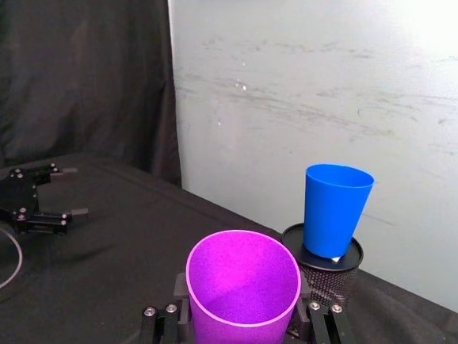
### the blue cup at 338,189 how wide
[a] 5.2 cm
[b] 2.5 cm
[a] 5.2 cm

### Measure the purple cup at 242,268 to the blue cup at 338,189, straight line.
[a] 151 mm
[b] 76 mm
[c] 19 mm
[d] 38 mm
[a] 151 mm

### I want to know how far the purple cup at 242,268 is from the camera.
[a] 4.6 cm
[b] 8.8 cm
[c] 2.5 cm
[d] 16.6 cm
[d] 16.6 cm

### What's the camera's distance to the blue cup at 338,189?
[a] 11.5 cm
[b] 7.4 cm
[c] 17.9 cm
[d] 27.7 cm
[d] 27.7 cm

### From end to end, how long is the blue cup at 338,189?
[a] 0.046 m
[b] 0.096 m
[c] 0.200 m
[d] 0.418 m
[b] 0.096 m

